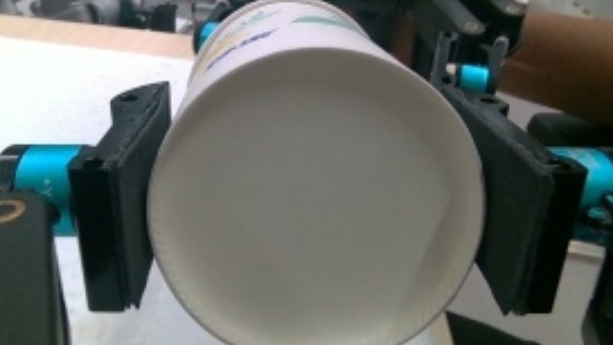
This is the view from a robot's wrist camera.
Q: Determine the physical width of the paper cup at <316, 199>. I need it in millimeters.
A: Around 55 millimeters.
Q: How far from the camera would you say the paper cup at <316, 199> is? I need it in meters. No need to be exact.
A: Around 0.08 meters.
